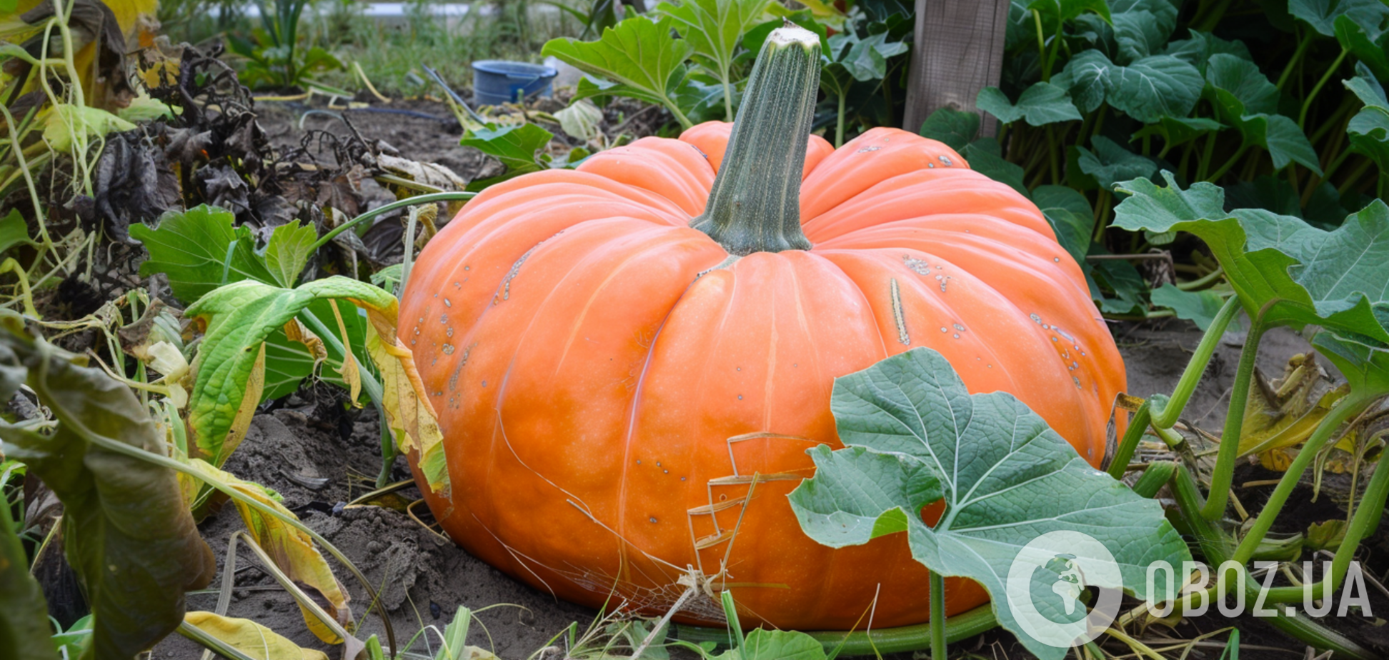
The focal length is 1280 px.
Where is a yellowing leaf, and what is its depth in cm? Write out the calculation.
Pixel: (274, 310)
Endpoints: (185, 316), (432, 407)
Apparent span = √((432 − 185)² + (407 − 316)²) = 263 px
Physical span ≈ 20.2 cm
Distance from the camera = focal length × physical span / apparent span = 1280 × 20.2 / 263 = 98.3 cm
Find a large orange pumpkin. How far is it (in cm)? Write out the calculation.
Pixel: (724, 356)
Endpoints: (441, 423), (1079, 273)
Apparent span = √((1079 − 441)² + (423 − 273)²) = 655 px
Physical span ≈ 58.0 cm
Distance from the camera = focal length × physical span / apparent span = 1280 × 58.0 / 655 = 113.3 cm
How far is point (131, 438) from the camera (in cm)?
75.9
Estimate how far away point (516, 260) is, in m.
1.205
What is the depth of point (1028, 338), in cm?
115.0
